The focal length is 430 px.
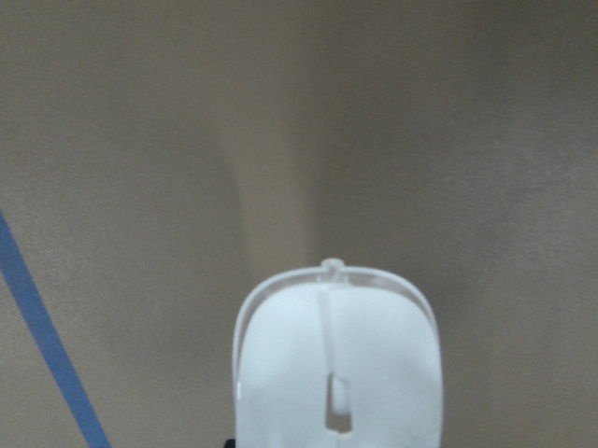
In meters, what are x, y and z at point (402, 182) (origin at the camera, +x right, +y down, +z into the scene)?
(0.041, -0.017, 0.170)

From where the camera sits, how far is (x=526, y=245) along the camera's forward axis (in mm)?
182

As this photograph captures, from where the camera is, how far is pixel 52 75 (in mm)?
143

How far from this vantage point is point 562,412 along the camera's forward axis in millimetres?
219

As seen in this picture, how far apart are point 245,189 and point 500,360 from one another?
0.143 meters

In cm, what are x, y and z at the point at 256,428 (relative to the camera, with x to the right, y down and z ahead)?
(-1.5, 7.0, 14.9)

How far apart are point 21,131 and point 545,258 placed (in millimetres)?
209

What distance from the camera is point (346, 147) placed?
0.164 m

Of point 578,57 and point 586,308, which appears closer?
point 578,57

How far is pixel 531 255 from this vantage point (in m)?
0.184

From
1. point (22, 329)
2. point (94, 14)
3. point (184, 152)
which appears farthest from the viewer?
point (22, 329)

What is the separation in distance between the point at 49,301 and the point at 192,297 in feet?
0.188

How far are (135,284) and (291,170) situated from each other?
0.079m

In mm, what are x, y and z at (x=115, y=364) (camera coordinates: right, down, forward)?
(-80, 60, 189)

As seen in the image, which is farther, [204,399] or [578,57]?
[204,399]

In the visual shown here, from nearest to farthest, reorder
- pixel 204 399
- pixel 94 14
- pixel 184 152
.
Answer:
pixel 94 14
pixel 184 152
pixel 204 399

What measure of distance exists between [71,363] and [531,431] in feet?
0.742

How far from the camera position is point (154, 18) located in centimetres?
13.9

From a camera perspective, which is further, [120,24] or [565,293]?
[565,293]

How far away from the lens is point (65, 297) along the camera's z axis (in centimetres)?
17.6

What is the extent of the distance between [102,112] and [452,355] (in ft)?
0.580

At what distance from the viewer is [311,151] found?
0.535 feet

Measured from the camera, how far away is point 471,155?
16.6cm
